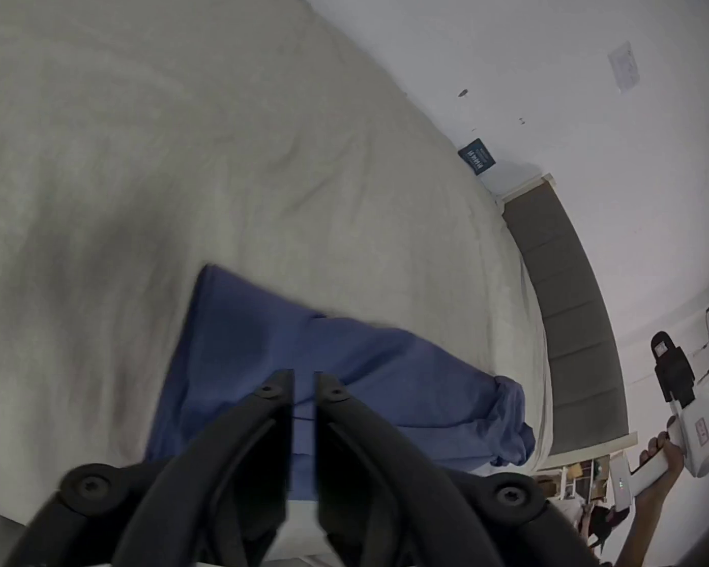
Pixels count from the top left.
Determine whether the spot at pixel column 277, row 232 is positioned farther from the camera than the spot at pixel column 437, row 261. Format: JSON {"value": false}
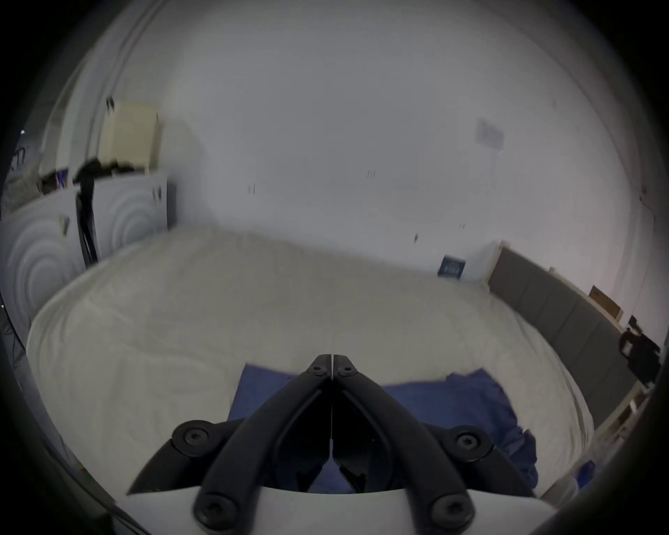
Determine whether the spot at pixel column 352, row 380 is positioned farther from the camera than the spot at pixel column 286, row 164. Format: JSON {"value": false}
